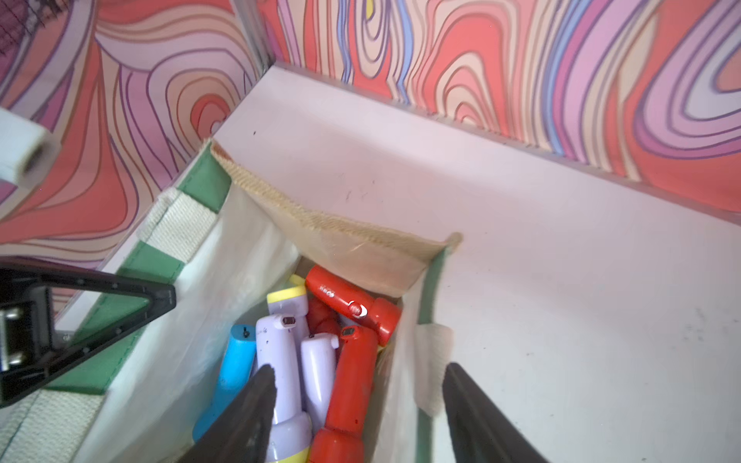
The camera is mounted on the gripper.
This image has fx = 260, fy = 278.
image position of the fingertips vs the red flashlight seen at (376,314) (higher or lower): lower
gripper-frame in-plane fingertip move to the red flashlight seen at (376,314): right by 17 millimeters, down by 117 millimeters
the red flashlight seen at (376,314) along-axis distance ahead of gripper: 156 millimeters
